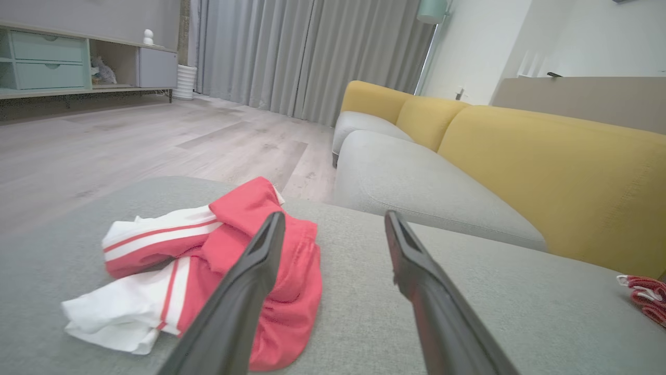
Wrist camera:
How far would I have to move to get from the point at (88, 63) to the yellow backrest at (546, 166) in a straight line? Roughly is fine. around 248 cm
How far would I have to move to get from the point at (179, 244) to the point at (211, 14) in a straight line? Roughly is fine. around 395 cm
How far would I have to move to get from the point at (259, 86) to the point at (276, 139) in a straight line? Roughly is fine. around 166 cm
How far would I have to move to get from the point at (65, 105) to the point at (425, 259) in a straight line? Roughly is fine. around 261 cm
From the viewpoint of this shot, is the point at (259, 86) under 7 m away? yep
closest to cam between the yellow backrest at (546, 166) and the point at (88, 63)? the yellow backrest at (546, 166)
